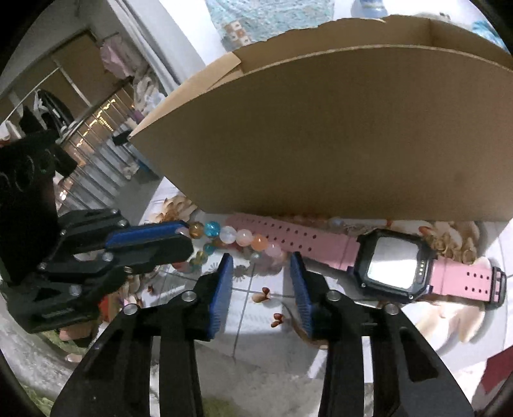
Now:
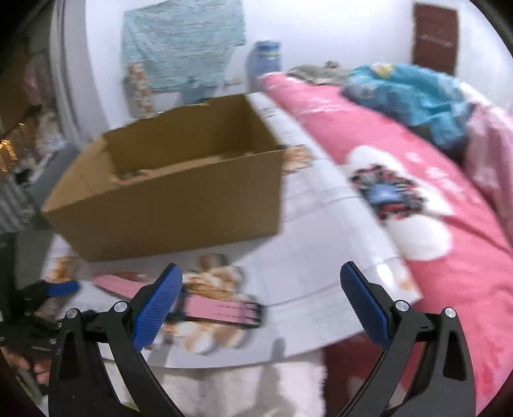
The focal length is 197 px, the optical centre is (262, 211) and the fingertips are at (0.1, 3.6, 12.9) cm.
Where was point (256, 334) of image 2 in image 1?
[494, 318]
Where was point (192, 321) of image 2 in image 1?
[427, 301]
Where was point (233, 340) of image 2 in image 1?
[472, 330]
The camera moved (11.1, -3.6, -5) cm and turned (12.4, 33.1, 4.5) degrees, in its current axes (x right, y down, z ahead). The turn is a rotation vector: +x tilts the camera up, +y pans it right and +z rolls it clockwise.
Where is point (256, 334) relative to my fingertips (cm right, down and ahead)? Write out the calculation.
Match in image 1: (494, 318)
Lens distortion: too large to triangulate
Estimated depth ≈ 14.4 cm
Right of the camera ≈ -0.6 cm
Down from the camera ≈ 10.4 cm
From the fingertips = (right, down, depth) − fingertips = (-0.6, 10.4, 14.4) − (0.1, 3.6, 12.9) = (-0.7, 6.8, 1.5) cm
Between the fingers? no
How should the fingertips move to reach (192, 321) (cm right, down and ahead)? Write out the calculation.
Match in image 1: (427, 301)
Lens distortion: too large to triangulate
Estimated depth ≈ 15.1 cm
Right of the camera ≈ -6.4 cm
Down from the camera ≈ 10.0 cm
From the fingertips = (right, down, depth) − fingertips = (-6.4, 10.0, 15.1) − (0.1, 3.6, 12.9) = (-6.5, 6.4, 2.2) cm
Between the fingers? no
